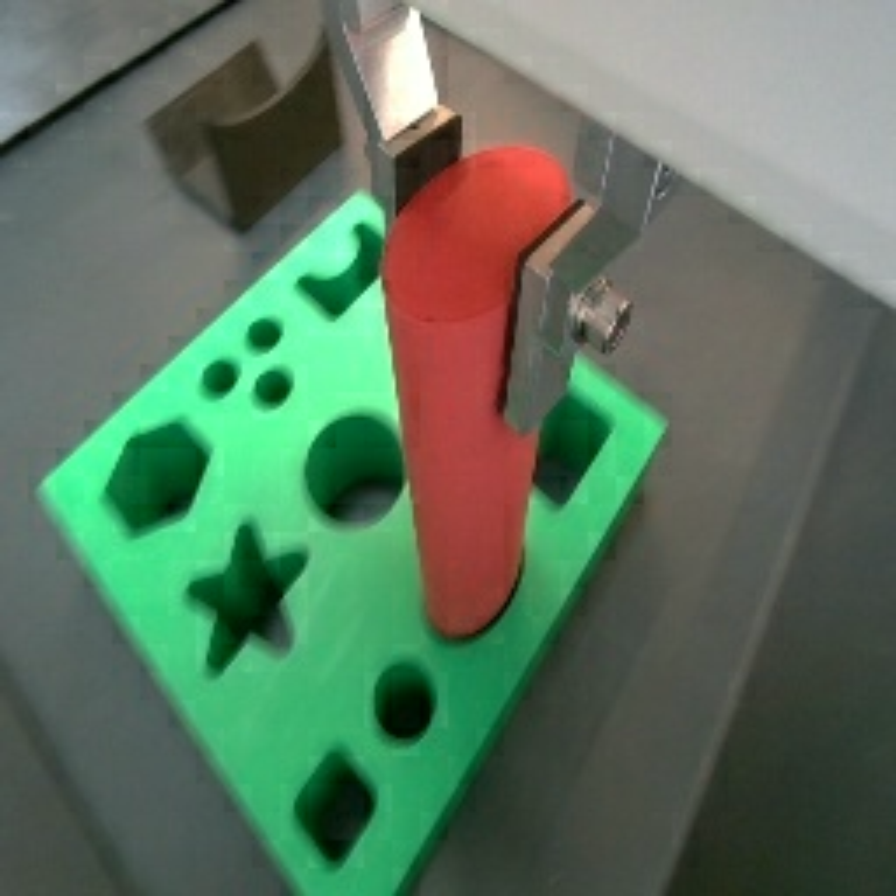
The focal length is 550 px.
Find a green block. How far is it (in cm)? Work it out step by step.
Pixel: (243, 519)
Endpoints: (136, 395), (522, 685)
Size in the image = √((522 − 136)² + (685 − 395)²) = 483 px
Physical size ≈ 23.4 cm
Depth = focal length × physical size / size in the image = 550 × 23.4 / 483 = 26.6 cm
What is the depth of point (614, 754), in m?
0.264
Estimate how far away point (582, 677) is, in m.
0.280
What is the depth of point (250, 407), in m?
0.295
